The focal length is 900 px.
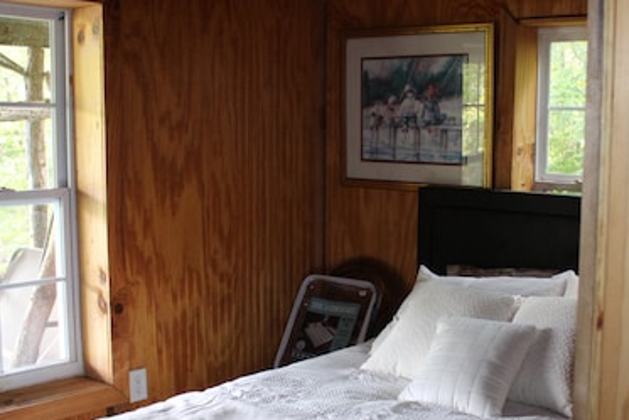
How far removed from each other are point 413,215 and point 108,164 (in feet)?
4.48

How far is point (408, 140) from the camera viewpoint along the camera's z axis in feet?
13.3

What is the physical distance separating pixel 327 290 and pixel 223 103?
1.00 m

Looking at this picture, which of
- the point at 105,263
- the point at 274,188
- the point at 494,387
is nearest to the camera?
the point at 494,387

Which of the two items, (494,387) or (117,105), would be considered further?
(117,105)

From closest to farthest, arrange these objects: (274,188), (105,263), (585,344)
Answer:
(585,344)
(105,263)
(274,188)

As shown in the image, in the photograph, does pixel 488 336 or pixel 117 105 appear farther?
pixel 117 105

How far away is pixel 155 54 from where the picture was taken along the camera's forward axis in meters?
3.71

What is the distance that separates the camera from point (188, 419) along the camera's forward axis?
2.77 m

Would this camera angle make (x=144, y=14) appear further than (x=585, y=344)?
Yes

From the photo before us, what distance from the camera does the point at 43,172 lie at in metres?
3.57

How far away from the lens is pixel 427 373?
293 centimetres

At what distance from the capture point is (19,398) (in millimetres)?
3377

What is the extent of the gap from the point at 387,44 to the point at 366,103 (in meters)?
0.29

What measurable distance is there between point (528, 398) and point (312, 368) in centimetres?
85

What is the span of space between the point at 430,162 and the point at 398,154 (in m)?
0.18

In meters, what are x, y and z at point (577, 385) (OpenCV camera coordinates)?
(0.31, 0.21, 1.02)

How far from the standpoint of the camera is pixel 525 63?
12.3 ft

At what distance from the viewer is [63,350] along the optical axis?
144 inches

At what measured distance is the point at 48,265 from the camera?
3.60 m

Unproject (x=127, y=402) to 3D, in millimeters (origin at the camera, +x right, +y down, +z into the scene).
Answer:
(-745, 771, 3638)

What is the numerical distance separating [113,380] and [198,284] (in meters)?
0.57

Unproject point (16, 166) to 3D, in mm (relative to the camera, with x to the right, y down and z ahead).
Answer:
(-1106, -159, 3484)
